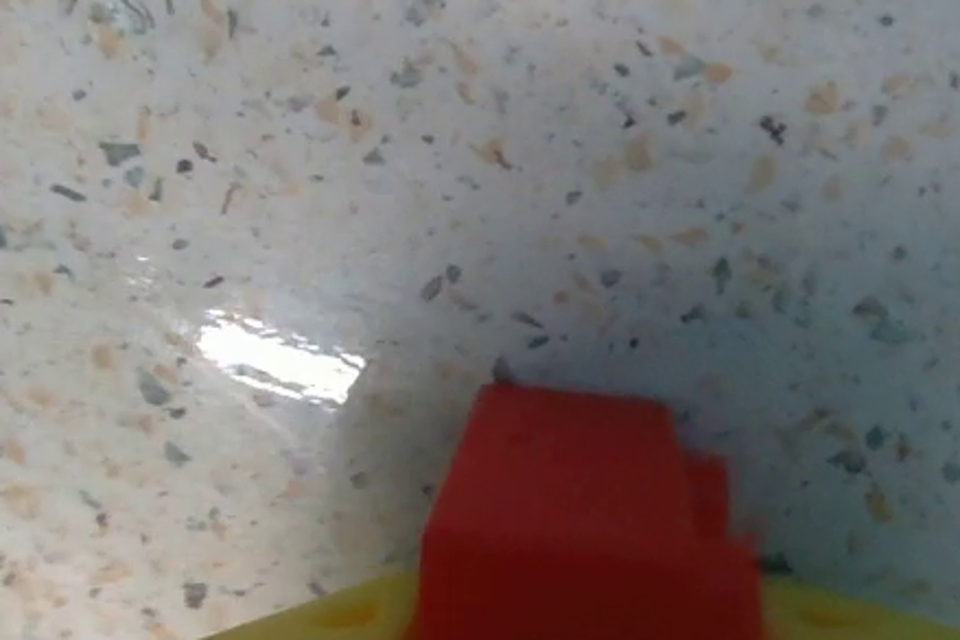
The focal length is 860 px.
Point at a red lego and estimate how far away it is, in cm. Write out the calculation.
Position in the image: (569, 603)
Edges: (421, 593), (760, 631)
Apparent size = sqrt((760 - 421)^2 + (631 - 593)^2) = 341 px
True size: about 2.8 cm
Distance = focal length * true size / apparent size = 860 * 2.8 / 341 = 7.1 cm
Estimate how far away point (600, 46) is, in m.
0.080
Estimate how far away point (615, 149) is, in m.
0.082
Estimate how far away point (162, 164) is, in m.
0.087
